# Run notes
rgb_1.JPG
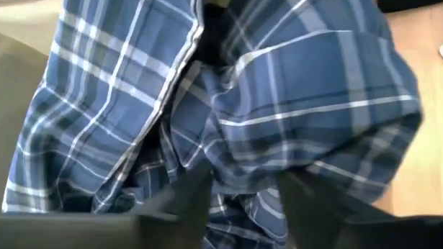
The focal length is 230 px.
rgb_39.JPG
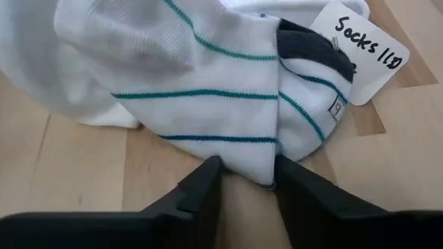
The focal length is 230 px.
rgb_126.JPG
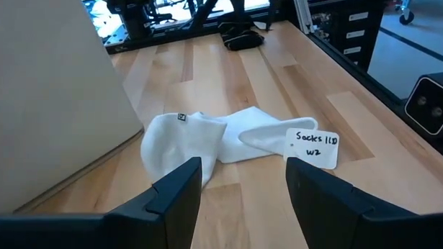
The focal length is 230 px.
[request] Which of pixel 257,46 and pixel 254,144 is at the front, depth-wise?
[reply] pixel 254,144
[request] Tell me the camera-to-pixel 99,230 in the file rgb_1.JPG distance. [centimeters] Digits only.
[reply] 3.4
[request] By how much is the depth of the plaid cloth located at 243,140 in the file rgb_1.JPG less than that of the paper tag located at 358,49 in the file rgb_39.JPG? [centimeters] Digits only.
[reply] 2.3
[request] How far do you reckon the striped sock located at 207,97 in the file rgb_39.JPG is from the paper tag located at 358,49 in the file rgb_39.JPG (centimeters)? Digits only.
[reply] 8.3
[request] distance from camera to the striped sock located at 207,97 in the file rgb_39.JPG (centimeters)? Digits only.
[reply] 9.3
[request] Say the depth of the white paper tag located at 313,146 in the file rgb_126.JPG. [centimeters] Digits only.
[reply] 21.8
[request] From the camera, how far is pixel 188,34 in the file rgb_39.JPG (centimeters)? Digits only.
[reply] 8.5
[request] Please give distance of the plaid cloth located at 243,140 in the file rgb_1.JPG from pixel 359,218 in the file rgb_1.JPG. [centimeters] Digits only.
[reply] 4.8
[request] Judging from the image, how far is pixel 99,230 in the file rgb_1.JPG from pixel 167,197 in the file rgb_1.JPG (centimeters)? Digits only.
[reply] 3.3
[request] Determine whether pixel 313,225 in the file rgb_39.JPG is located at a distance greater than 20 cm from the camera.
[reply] No
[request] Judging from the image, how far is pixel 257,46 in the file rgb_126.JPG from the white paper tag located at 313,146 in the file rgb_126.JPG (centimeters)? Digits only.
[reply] 30.1
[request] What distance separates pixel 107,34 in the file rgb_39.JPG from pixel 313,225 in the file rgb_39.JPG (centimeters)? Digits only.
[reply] 8.8
